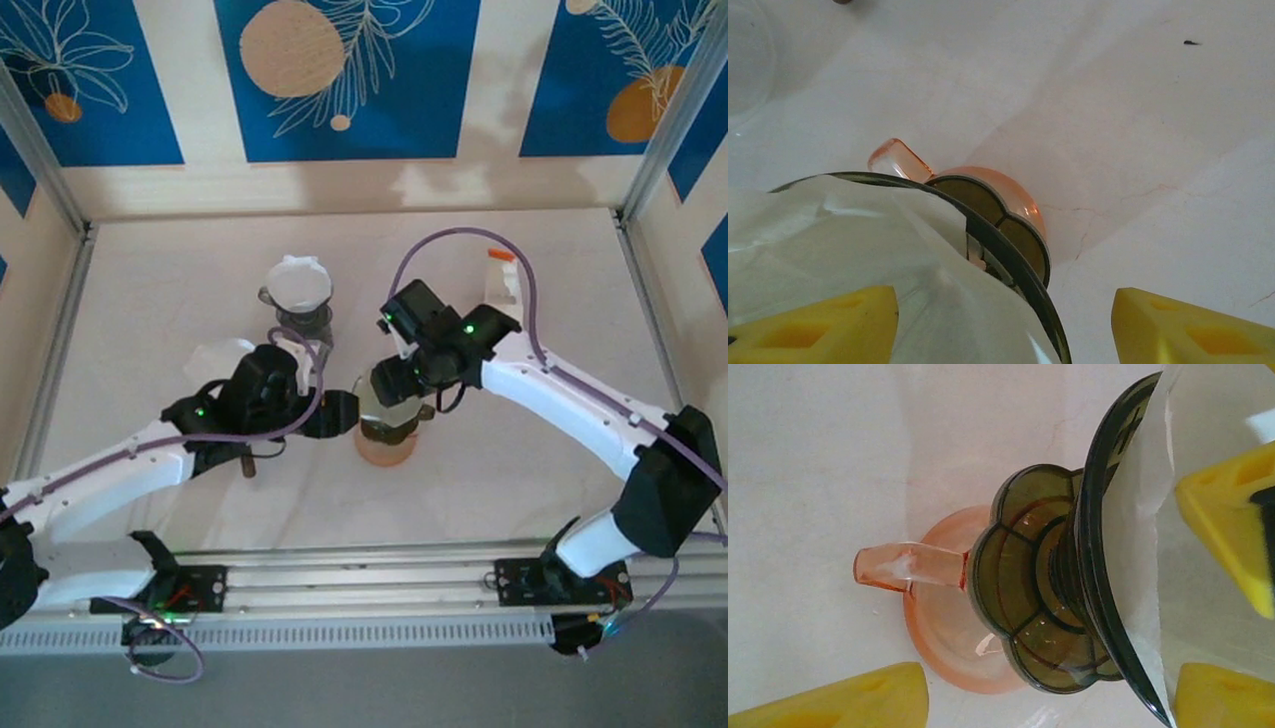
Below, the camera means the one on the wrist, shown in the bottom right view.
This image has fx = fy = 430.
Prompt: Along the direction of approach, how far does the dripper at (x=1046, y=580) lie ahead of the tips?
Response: 7.3 centimeters

